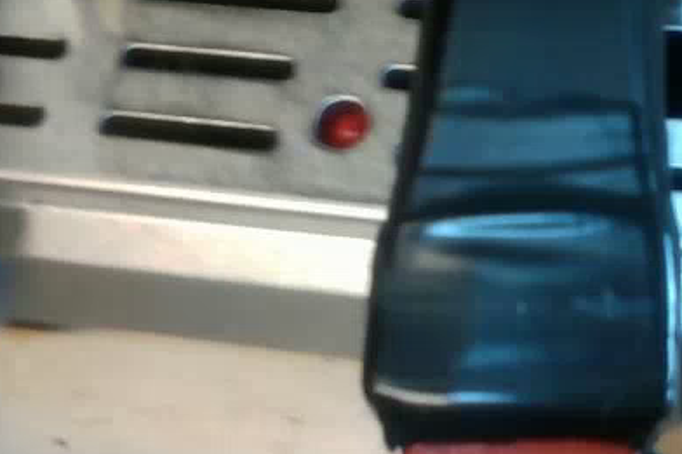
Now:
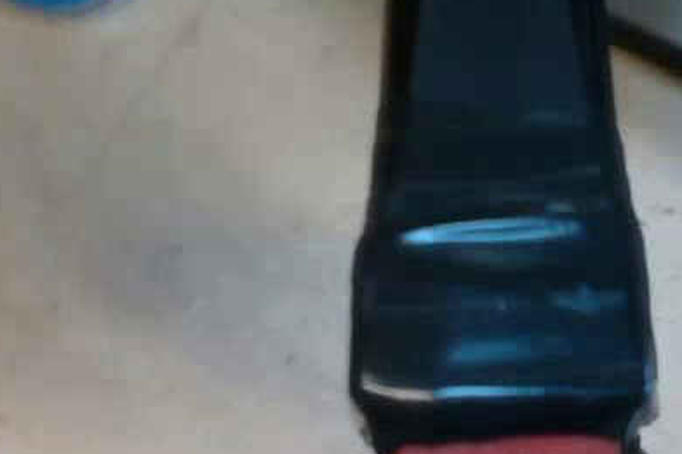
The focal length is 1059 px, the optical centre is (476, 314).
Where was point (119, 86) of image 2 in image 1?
out of view
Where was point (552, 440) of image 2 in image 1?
moved
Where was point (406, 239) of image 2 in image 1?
moved
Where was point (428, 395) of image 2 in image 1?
moved
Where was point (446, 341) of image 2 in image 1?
moved
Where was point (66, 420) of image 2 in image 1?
out of view
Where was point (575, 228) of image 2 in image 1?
moved
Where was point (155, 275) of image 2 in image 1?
out of view
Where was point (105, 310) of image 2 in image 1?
out of view
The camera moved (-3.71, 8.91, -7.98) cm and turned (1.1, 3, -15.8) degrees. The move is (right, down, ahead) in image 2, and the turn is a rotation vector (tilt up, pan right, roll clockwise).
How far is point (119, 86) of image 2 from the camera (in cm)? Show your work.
Match in image 1: out of view, so can't triangulate
Estimated depth ~ 32.3 cm
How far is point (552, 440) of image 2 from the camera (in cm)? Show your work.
Match in image 1: it moved, so can't triangulate
Estimated depth ~ 9.6 cm
